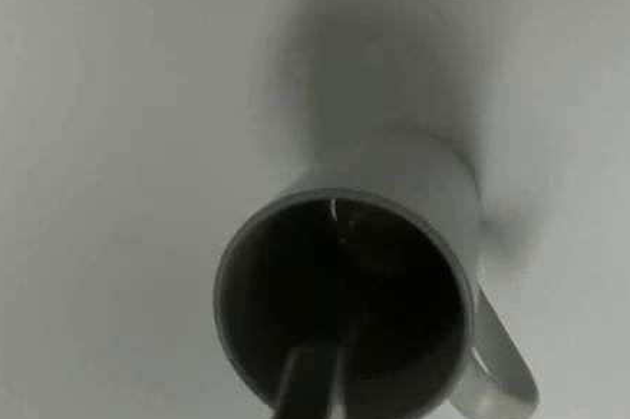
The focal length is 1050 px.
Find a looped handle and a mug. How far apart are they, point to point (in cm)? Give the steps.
Looped handle: at (495, 386), depth ≈ 36.8 cm
Mug: at (349, 267), depth ≈ 45.7 cm
Gap in the image plane ≈ 7.1 cm
Depth gap = 45.7 - 36.8 = 8.9 cm
Total distance = √(gap in the image plane² + depth gap²) = √(7.1² + 8.9²) = 11.4 cm
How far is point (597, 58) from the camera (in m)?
0.425
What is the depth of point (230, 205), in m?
0.467
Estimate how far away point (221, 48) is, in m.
0.442
